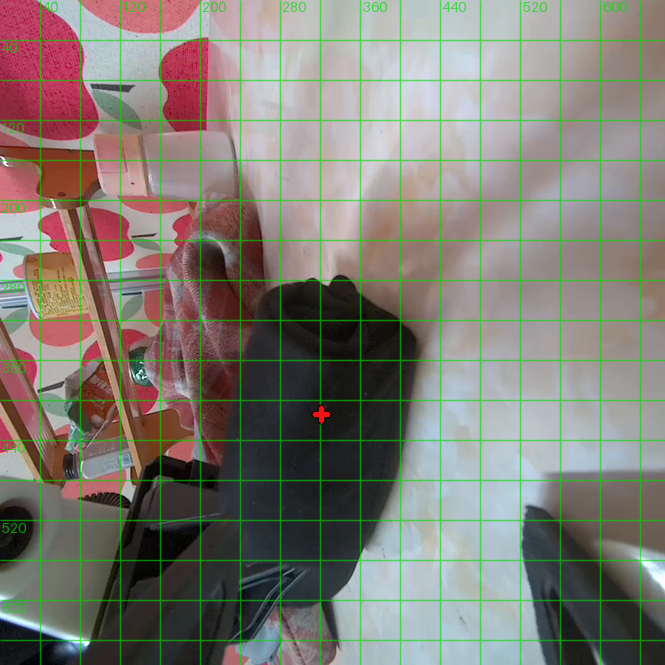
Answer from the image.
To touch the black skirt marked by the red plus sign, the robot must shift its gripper 0.019 meters left, 0.008 meters up and 0.035 meters forward.
